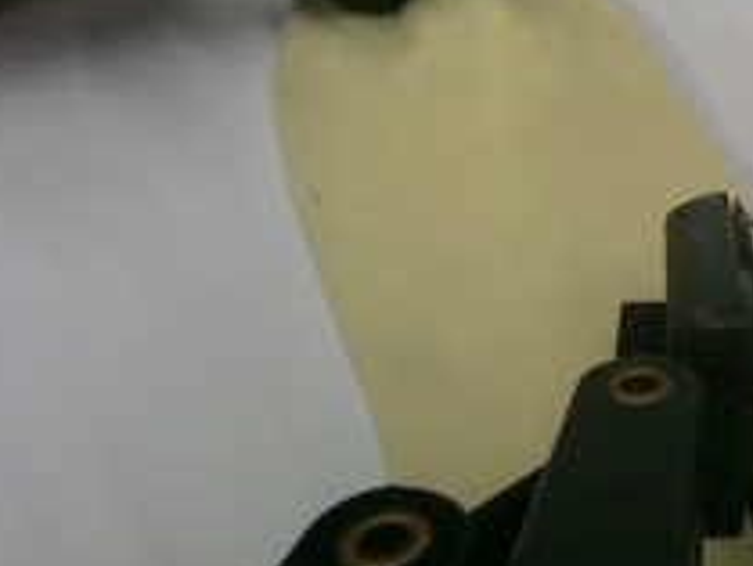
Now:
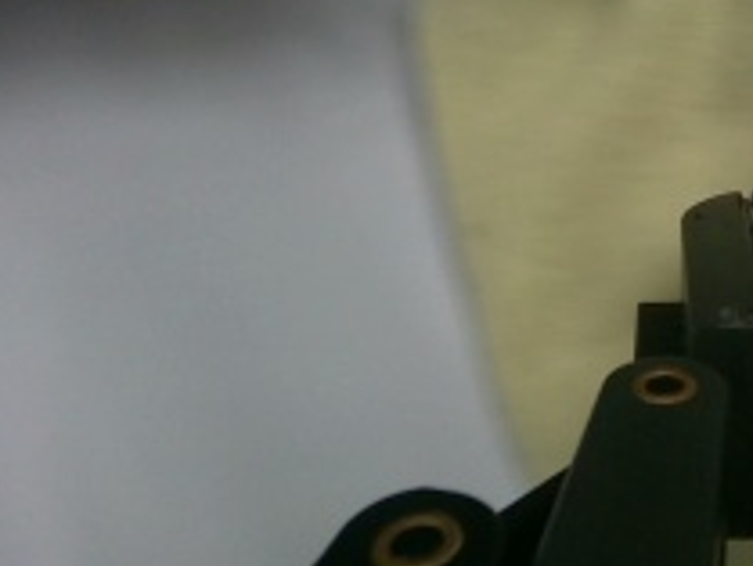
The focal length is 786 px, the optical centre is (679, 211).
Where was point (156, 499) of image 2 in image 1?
[55, 454]
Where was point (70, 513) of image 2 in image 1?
out of view
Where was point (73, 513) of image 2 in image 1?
out of view
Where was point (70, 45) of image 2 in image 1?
out of view
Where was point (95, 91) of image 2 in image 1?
out of view
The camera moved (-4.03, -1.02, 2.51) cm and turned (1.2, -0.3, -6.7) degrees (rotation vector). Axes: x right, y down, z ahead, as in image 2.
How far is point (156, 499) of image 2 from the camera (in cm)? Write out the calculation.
Match in image 1: (55, 454)
Lens distortion: too large to triangulate
Depth ≈ 12.3 cm
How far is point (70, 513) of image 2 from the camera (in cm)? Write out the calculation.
Match in image 1: out of view, so can't triangulate
Depth ≈ 12.2 cm
